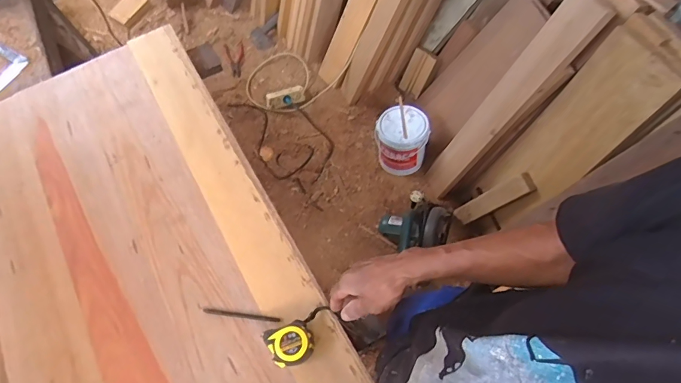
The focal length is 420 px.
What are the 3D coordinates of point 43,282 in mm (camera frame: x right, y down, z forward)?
(-544, 167, 758)

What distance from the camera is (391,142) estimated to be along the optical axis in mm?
1449

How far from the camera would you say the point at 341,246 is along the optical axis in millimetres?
1495

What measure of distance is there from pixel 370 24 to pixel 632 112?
0.909 metres

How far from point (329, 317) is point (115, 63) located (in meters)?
0.779

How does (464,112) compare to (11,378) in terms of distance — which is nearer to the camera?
(11,378)

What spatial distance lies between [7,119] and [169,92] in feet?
1.184

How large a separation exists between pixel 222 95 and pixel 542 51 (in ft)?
4.024

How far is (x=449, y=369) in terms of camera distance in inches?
15.90

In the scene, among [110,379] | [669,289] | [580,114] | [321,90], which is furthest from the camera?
[321,90]

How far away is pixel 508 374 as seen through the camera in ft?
1.027

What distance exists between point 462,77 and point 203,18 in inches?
45.95

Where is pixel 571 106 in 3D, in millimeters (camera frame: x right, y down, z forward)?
(600, -219, 1107)

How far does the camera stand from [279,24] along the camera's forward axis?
1799 mm

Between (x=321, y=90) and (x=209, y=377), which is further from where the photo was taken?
(x=321, y=90)

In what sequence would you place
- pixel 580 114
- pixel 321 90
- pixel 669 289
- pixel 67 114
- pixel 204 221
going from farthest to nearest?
pixel 321 90, pixel 580 114, pixel 67 114, pixel 204 221, pixel 669 289

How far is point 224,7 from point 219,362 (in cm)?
166.8

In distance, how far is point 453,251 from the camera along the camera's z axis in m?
0.532

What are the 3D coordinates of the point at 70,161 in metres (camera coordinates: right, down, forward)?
(-0.566, -0.063, 0.878)

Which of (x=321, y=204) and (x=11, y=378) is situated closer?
(x=11, y=378)

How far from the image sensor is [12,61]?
3.458 feet

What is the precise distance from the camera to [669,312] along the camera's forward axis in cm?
21.9

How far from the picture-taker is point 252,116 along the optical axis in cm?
168.2
